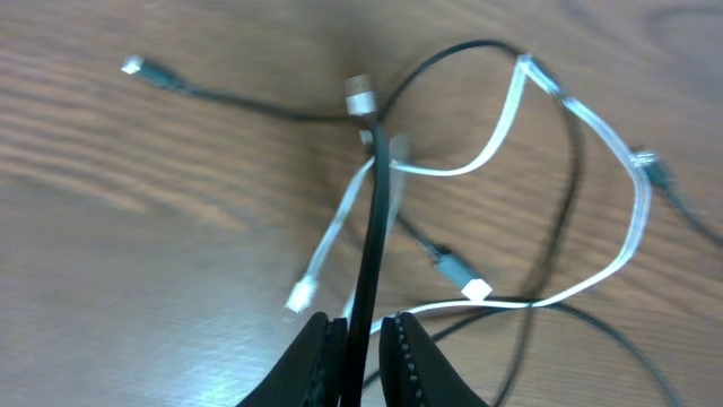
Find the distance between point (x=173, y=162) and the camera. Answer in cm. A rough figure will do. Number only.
23
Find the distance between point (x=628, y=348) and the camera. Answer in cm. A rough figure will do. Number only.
27
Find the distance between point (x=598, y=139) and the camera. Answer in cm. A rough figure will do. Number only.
30
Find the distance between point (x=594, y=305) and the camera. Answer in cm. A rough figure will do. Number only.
27
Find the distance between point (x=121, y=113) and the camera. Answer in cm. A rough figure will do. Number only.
23
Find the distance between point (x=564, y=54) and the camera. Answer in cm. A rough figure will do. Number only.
30
